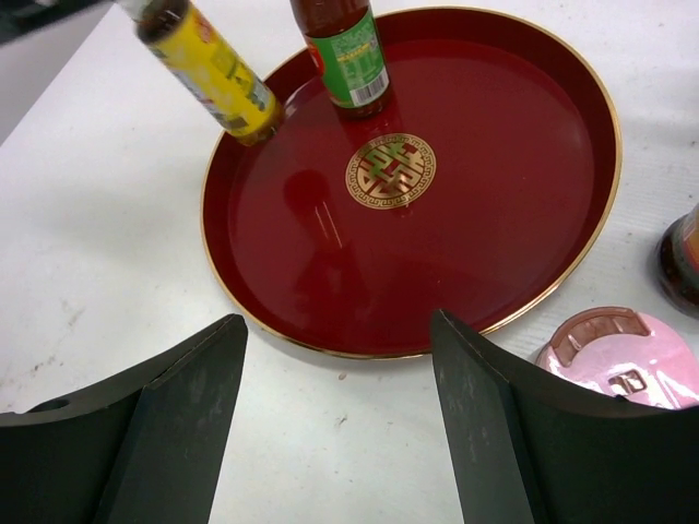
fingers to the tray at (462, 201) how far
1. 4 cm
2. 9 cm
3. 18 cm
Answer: 3
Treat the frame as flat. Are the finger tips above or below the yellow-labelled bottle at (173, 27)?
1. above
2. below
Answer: 2
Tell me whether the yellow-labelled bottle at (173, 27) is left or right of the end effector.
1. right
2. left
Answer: 2
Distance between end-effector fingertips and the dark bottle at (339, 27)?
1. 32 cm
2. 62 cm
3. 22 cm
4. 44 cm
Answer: 3
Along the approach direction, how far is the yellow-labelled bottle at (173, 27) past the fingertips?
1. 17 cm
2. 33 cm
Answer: 1
